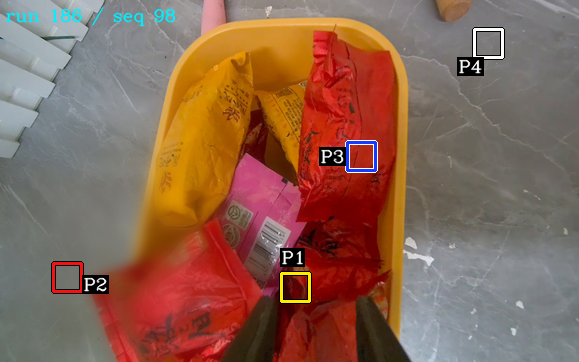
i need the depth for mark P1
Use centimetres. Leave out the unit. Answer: 14.5
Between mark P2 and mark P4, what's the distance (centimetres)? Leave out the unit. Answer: 43.6
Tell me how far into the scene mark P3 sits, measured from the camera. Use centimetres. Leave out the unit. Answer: 12.1
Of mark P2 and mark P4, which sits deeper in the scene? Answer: mark P2
